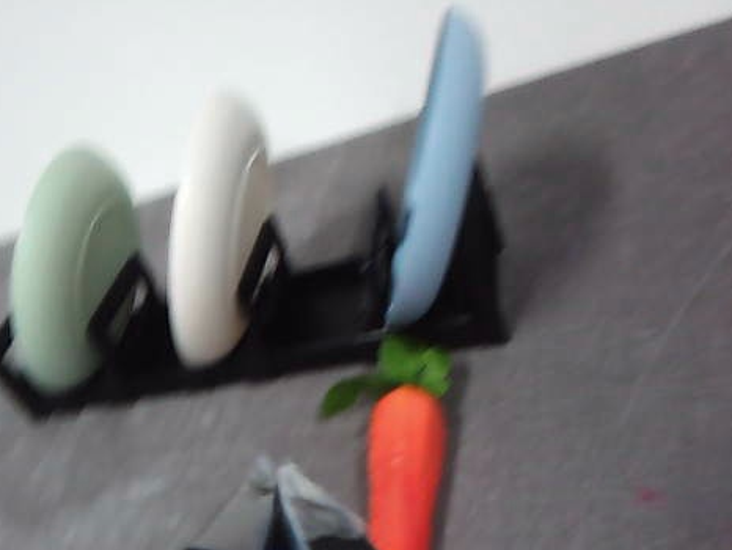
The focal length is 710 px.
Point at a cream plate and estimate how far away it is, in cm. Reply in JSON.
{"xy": [219, 223], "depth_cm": 42.7}
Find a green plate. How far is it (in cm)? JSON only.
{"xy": [74, 264], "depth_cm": 49.4}
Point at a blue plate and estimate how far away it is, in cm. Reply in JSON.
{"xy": [435, 161], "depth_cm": 37.0}
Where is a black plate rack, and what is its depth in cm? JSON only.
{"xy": [281, 326], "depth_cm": 54.3}
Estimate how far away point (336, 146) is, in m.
0.785
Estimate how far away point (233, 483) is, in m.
0.453
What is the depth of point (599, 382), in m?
0.394
